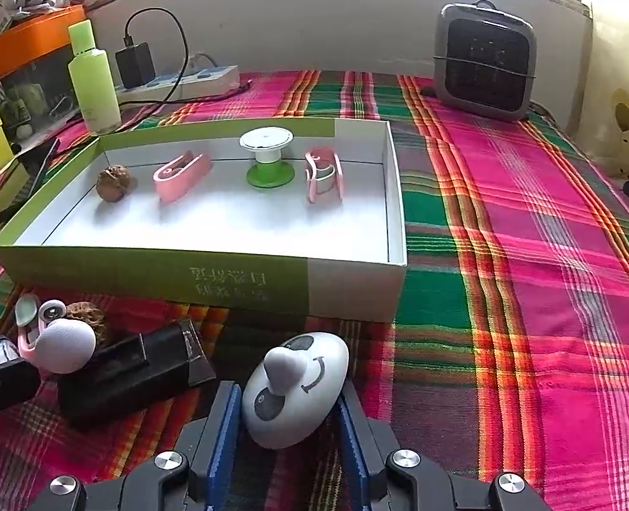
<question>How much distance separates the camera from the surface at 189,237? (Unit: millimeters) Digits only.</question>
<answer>201</answer>
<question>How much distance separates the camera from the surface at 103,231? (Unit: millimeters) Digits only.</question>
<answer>212</answer>
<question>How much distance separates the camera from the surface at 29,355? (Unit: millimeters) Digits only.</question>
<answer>118</answer>
